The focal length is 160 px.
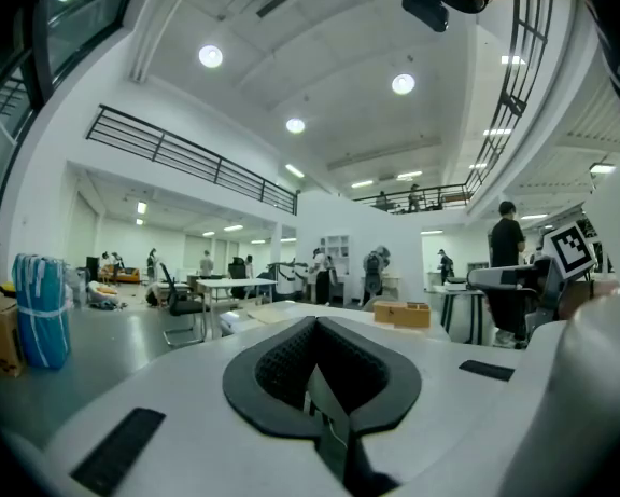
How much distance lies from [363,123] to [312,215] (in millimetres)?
4022

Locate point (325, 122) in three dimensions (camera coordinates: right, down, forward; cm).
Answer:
(56.6, -468.5, 505.3)

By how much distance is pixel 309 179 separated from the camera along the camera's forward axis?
7.882 meters

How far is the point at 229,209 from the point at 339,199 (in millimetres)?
3279

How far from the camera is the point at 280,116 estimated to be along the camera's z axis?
481.9 centimetres

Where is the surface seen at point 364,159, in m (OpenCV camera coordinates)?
(2.563, -4.200, 6.791)

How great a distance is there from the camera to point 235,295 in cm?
301.0

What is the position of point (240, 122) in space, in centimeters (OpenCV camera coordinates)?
(-212.7, -376.2, 389.2)

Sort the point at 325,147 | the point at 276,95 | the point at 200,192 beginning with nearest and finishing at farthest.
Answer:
the point at 200,192 → the point at 276,95 → the point at 325,147

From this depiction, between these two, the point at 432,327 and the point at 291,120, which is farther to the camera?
the point at 291,120

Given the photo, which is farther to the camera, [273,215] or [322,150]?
[322,150]

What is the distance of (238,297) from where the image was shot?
2996mm

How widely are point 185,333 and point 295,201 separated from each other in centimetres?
526.9

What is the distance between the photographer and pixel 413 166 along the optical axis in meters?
6.828

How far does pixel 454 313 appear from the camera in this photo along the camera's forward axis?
272.3 centimetres

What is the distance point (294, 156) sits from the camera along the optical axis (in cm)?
596.5

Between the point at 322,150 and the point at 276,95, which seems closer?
the point at 276,95

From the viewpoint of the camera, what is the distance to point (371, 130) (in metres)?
5.232

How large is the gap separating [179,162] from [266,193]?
2749 mm

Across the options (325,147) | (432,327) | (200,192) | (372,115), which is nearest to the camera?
(432,327)

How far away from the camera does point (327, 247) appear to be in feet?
16.268

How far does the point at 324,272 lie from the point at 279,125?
220.39 inches

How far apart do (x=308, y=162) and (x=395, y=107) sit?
415.4cm
